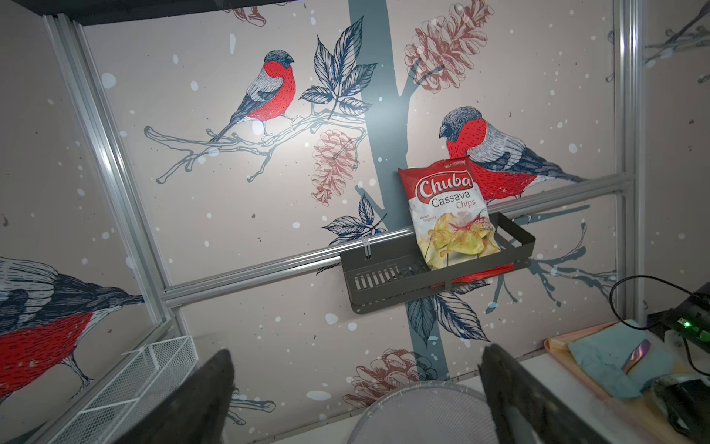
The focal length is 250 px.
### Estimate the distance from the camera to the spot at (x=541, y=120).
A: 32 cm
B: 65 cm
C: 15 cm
B

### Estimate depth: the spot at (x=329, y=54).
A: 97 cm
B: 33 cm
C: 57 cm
C

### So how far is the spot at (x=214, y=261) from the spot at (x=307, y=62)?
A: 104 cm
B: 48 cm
B

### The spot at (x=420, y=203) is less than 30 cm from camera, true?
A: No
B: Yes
A

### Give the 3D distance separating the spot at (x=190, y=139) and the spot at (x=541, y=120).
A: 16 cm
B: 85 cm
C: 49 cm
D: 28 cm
B

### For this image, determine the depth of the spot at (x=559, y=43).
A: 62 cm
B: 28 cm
A

